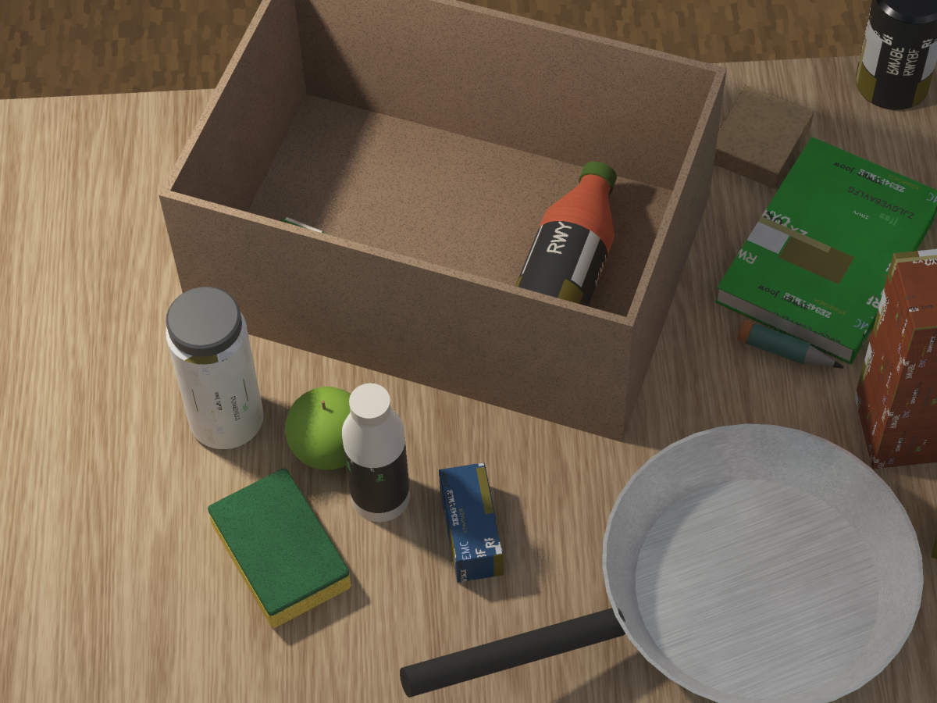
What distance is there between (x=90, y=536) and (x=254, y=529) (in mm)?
135

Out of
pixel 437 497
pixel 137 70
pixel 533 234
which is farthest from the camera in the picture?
pixel 137 70

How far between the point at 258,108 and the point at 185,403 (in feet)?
0.90

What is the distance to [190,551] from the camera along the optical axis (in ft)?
5.25

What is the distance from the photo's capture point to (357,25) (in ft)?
5.70

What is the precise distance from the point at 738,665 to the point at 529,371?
0.911 ft

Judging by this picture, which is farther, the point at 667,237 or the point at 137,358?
the point at 137,358

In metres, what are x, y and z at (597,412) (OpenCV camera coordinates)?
(0.102, 0.049, 1.620)

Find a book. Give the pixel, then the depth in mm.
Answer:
[828, 248], 1717 mm

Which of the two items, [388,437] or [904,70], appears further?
[904,70]

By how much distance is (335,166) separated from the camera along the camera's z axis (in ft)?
5.90

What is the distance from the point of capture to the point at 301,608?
1560mm

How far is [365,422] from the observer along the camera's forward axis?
1.50 metres

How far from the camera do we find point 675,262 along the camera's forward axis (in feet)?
5.43

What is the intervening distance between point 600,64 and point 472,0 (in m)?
1.36

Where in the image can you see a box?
(471, 522)

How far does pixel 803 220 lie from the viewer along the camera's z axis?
173.3 centimetres

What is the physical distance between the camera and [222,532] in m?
1.58

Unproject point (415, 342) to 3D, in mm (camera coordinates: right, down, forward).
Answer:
(-42, -7, 1626)
